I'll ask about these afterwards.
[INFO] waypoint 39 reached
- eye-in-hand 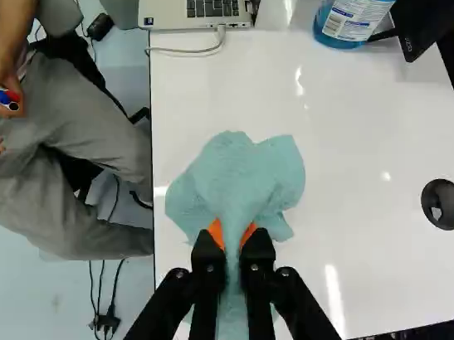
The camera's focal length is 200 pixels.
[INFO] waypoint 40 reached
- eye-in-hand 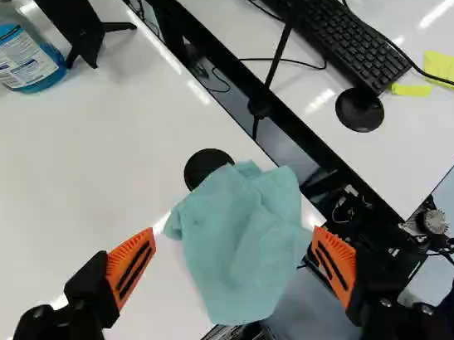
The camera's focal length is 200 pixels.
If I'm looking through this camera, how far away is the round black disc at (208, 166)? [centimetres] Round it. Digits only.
34
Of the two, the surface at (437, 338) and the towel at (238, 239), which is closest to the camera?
surface at (437, 338)
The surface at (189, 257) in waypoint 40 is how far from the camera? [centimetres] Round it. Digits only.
27
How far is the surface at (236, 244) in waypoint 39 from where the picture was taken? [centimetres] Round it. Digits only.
12
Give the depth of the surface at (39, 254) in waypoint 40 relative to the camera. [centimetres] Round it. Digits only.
30
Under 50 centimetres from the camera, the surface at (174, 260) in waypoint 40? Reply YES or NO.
YES
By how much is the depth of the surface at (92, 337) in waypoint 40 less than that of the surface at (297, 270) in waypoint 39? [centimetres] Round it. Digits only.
21
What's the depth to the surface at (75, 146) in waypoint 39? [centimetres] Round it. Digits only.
56
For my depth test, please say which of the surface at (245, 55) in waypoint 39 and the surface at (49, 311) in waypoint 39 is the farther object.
surface at (49, 311) in waypoint 39
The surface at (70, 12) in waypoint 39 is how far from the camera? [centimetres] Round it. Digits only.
50
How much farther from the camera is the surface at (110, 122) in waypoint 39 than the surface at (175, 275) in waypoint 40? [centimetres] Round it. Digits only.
28
